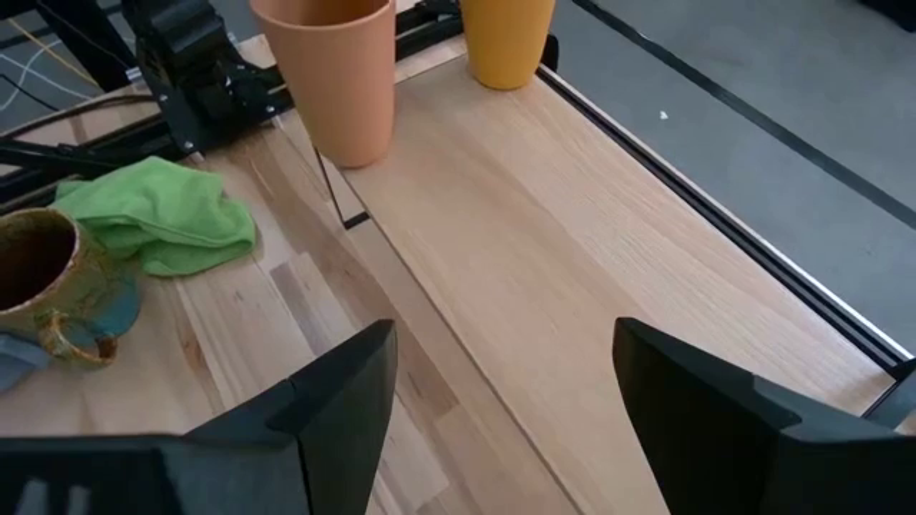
In a horizontally flipped copy of this image, which side of the brown mug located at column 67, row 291 would the tan cup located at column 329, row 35 be on, left or right?
Answer:
Left
If a waterline drawn on the image rose steadily from its bottom edge, which of the brown mug or the tan cup would it reach first?
Answer:
The brown mug
Would a small rightward step of the gripper, as seen by the wrist camera, shrink its side-to-side gap to the brown mug?
Answer:
No
To centre the handle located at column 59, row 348 in the shot, which way should the camera pan, right or left?
Answer:
Left
From the camera's view, is the claim 'the tan cup is not left of the handle' mistaken?
Answer:
No
